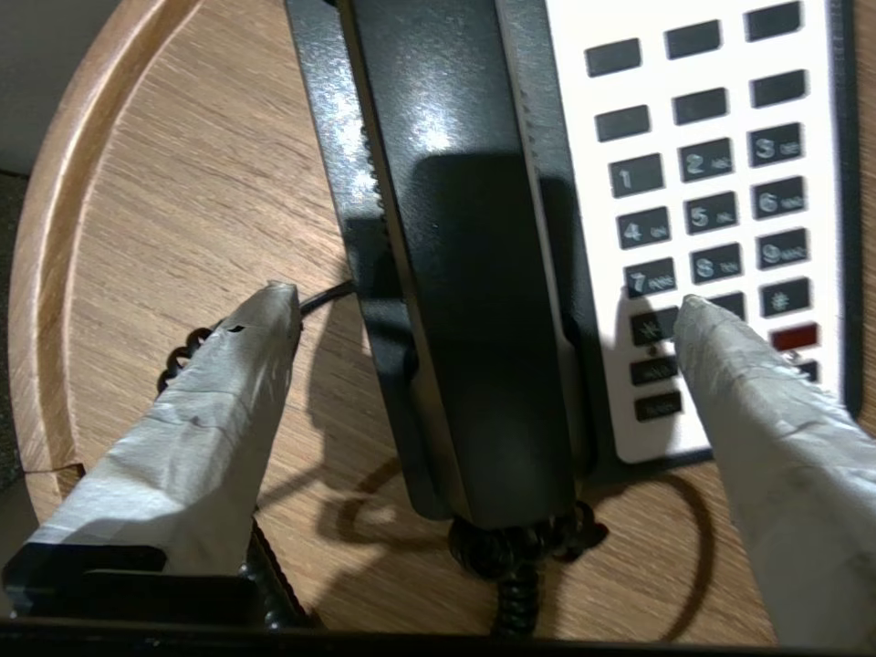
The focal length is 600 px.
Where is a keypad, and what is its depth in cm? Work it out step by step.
Location: (705, 191)
Endpoints: (580, 232), (842, 221)
Size in pixels = √((842 − 580)² + (232 − 221)²) = 262 px
True size ≈ 7.7 cm
Depth = focal length × true size / size in pixels = 600 × 7.7 / 262 = 17.6 cm
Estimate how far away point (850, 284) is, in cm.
18.0
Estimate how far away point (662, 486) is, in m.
0.245
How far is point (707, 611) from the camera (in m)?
0.252
